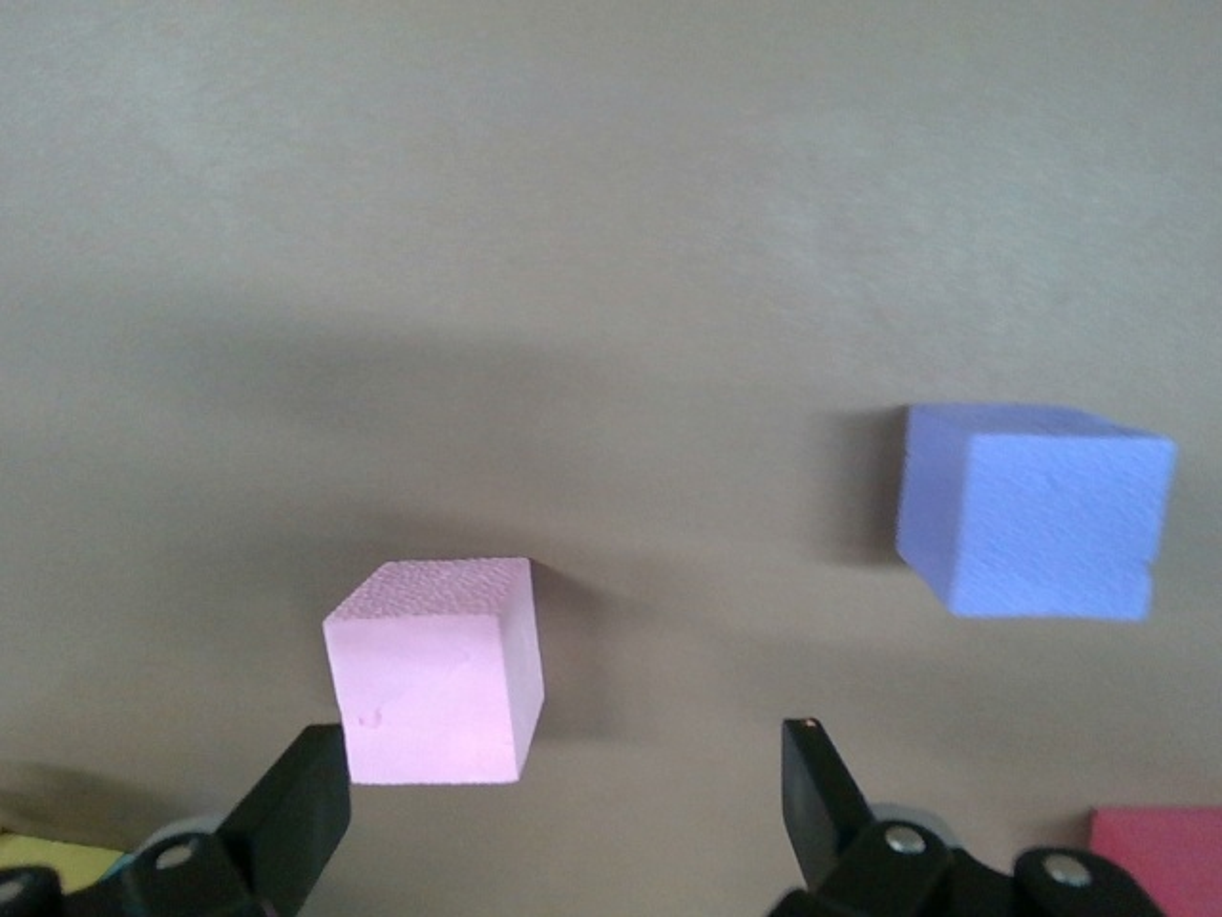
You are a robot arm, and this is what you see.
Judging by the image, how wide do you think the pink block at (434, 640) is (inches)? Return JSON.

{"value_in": 3.1}

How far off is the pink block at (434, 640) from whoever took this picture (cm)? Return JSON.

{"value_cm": 24.4}

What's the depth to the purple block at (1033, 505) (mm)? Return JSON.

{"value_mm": 223}

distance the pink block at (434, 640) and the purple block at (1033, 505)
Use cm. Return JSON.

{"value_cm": 19.4}

